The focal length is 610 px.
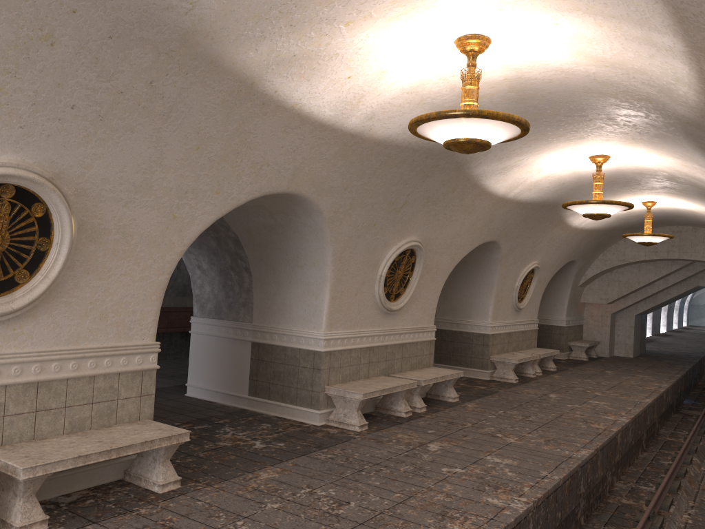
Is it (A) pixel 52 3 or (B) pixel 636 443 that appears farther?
(B) pixel 636 443

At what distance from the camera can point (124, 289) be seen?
216 inches

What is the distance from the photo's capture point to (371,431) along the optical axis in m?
7.91

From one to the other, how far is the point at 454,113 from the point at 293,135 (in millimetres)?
1888

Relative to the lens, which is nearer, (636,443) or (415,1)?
(415,1)

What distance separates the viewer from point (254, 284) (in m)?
8.80

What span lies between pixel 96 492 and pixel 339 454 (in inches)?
101

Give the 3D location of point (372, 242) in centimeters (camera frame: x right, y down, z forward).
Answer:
(28, -31, 847)

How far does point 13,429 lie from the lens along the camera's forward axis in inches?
188

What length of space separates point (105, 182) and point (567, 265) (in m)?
14.8

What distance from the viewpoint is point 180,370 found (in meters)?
11.8

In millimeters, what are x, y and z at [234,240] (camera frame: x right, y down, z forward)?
(-1669, -345, 8630)

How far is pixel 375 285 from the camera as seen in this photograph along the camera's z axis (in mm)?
8980

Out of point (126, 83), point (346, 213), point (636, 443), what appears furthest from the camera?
point (636, 443)

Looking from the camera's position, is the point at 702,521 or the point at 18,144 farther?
the point at 702,521

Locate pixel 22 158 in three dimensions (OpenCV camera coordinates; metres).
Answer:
(-2.36, -0.76, 4.36)

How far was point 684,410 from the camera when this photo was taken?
52.6 ft

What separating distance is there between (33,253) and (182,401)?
481cm

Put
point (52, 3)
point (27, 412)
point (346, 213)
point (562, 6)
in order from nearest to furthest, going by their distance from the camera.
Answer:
1. point (52, 3)
2. point (562, 6)
3. point (27, 412)
4. point (346, 213)

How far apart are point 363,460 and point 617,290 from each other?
14512mm

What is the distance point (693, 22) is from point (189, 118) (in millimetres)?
3659

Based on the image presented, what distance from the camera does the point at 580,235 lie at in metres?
15.1

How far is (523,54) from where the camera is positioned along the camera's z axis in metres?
5.35
